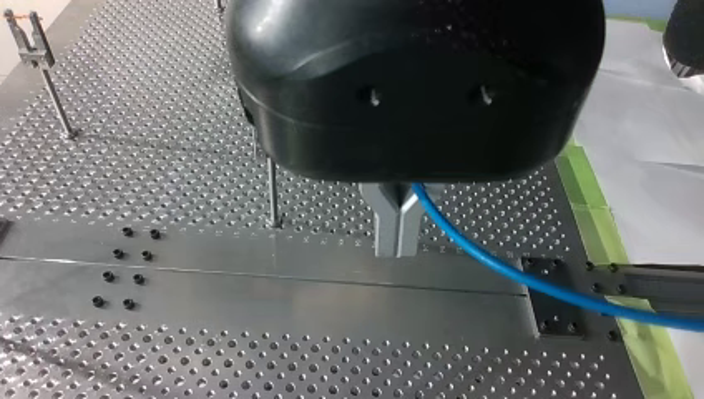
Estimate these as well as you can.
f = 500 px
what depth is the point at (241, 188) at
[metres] ~0.626 metres
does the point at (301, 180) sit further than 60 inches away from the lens no
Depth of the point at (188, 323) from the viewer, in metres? ~0.498 metres
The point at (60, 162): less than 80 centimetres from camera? yes
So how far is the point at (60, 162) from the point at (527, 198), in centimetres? ~59.2 centimetres
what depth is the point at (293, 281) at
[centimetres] ~54.3 centimetres
